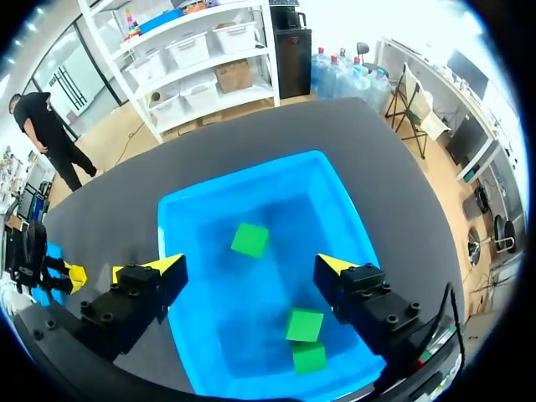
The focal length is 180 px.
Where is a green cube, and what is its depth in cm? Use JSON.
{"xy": [249, 240], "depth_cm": 16.6}
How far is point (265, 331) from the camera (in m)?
0.148
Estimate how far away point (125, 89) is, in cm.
85.2
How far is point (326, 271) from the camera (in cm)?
9.9
